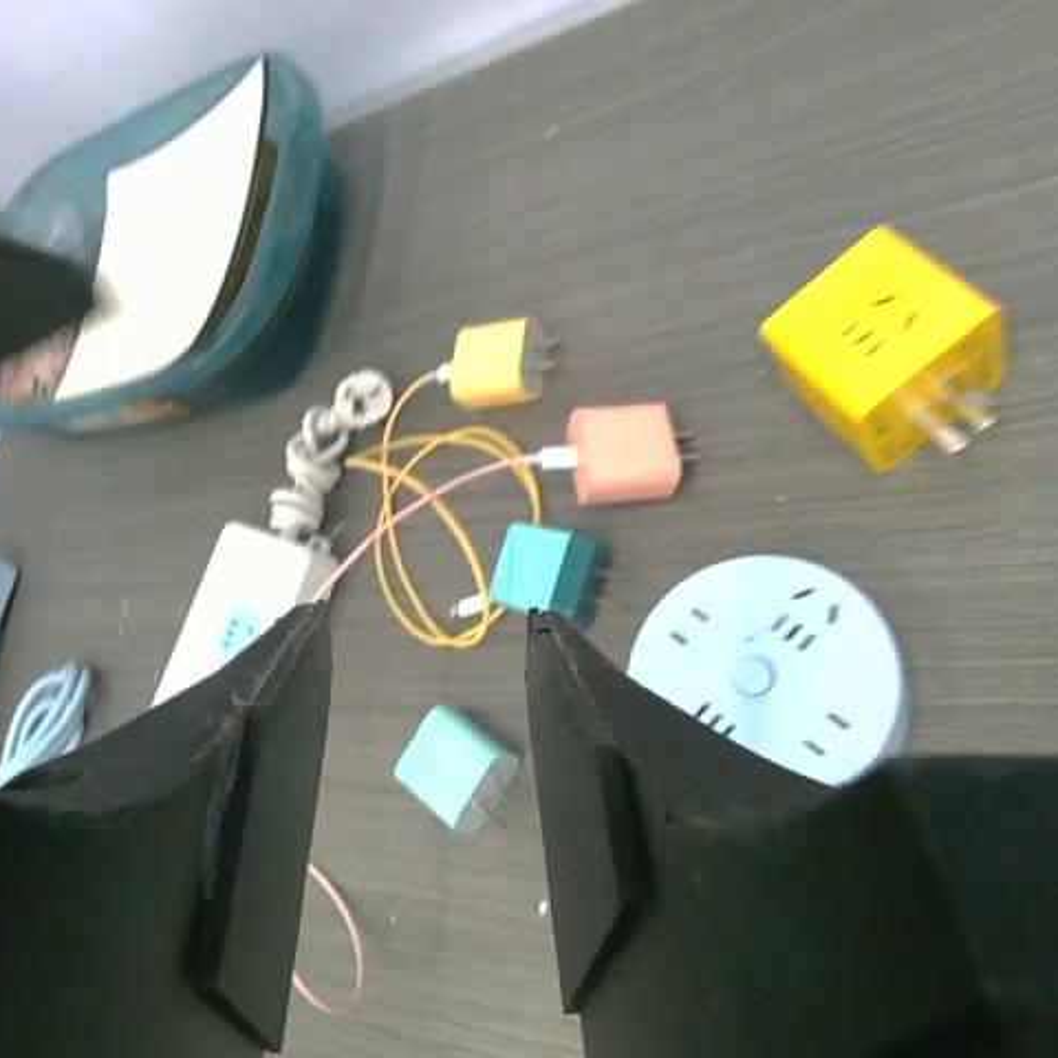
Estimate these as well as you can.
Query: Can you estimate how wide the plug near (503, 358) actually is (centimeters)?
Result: That'd be about 6.2 cm.
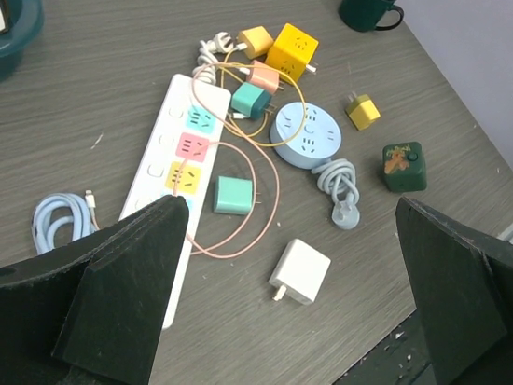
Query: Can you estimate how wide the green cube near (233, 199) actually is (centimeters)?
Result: That'd be about 4.5 cm.
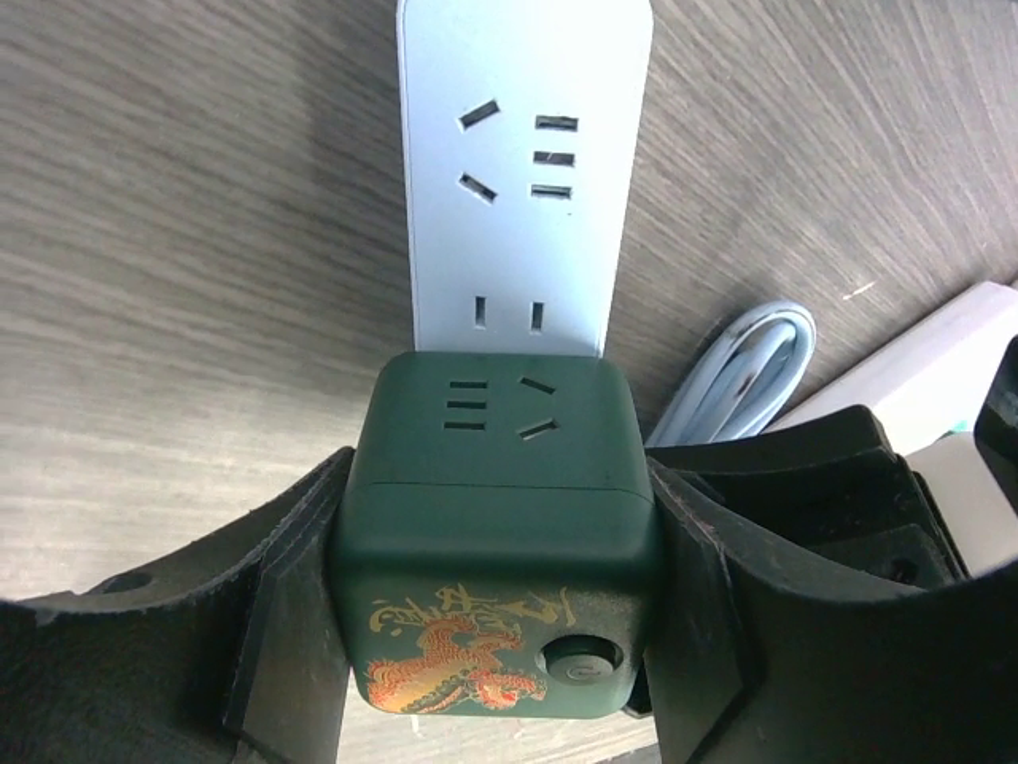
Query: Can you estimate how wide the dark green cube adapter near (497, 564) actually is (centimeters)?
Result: That'd be about 5.3 cm.
